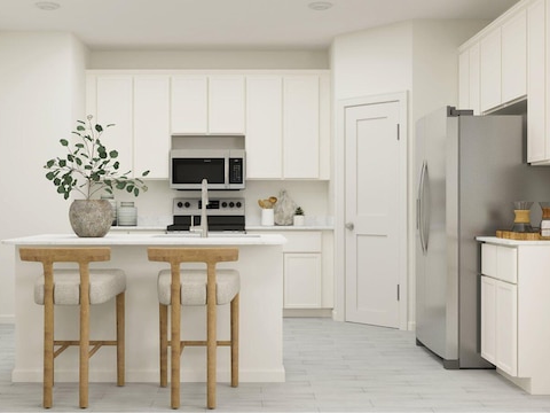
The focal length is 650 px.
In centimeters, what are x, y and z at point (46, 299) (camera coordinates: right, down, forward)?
(-120, 49, 336)

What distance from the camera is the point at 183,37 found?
6243mm

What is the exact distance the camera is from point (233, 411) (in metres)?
3.36

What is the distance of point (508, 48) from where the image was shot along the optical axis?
4598mm

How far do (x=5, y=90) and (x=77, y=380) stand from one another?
3226mm

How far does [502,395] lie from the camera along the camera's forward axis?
3.75m

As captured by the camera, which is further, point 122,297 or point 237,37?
point 237,37

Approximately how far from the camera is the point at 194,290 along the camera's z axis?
11.1ft

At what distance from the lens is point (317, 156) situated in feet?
21.4

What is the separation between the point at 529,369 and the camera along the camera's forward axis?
3.76m

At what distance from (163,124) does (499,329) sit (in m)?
3.87

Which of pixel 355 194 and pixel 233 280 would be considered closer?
pixel 233 280

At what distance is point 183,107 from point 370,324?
279 centimetres

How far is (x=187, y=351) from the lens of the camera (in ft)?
12.8

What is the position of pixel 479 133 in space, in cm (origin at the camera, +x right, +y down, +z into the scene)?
(134, -48, 429)

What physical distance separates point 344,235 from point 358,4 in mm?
2112

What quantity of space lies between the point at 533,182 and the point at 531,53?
0.83m

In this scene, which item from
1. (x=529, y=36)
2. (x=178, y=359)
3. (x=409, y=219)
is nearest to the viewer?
(x=178, y=359)

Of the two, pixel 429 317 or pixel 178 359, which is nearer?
pixel 178 359

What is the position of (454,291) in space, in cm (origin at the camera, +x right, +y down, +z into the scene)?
(119, 57, 436)

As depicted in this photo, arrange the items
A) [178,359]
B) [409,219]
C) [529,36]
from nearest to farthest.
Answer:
[178,359] → [529,36] → [409,219]

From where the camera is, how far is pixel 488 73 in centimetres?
500

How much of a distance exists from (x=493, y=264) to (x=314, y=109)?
2.95 metres
